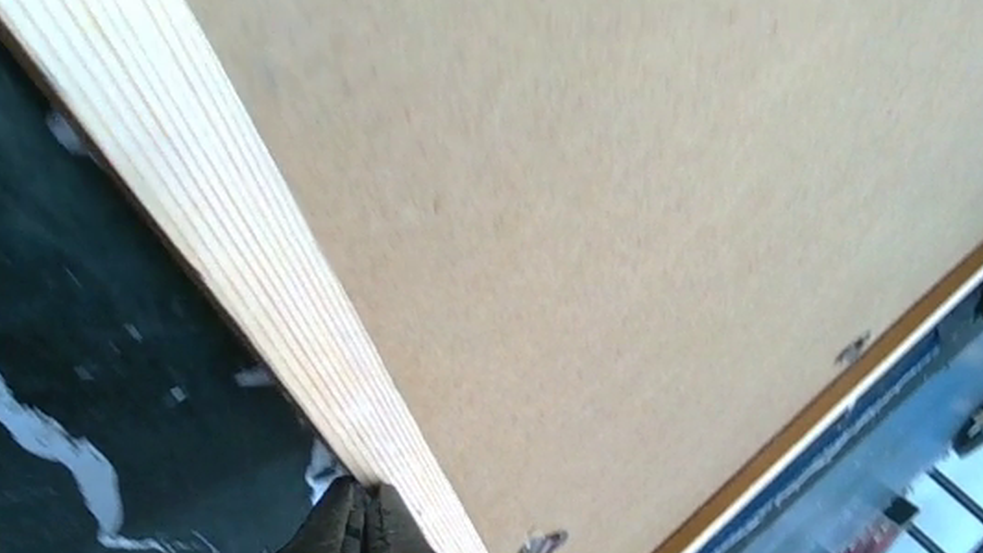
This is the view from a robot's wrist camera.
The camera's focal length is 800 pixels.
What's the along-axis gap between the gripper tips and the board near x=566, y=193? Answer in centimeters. 4.7 cm
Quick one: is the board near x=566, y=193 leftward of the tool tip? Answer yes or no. No
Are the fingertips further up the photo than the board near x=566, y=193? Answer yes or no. No
